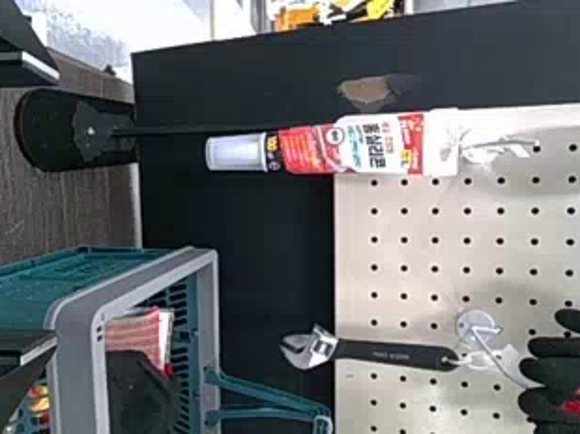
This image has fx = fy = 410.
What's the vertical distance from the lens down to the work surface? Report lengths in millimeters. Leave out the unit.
273
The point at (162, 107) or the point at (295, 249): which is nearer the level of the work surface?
point at (162, 107)
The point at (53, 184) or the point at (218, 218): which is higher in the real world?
point at (218, 218)
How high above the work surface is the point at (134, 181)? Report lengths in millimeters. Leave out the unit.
0
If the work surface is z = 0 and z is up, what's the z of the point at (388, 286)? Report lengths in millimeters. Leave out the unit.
317
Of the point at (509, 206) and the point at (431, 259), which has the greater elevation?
point at (509, 206)
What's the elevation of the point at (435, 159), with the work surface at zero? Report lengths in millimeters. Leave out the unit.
345
